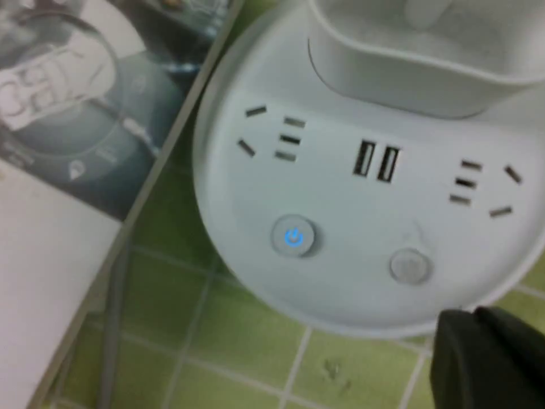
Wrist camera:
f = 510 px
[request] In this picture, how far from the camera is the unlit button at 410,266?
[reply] 19 cm.
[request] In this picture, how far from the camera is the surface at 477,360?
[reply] 8 cm.
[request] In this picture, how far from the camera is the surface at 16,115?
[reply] 19 cm.
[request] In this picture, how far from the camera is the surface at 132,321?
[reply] 23 cm.
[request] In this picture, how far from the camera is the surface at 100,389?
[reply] 24 cm.
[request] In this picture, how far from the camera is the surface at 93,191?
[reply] 19 cm.
